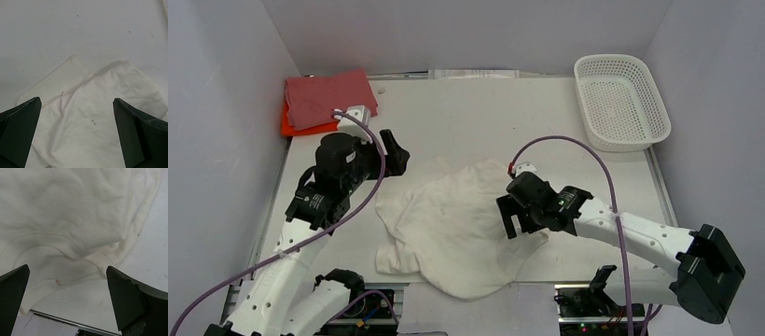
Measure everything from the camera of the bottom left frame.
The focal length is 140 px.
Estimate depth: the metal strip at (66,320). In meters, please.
That's 0.254 m.
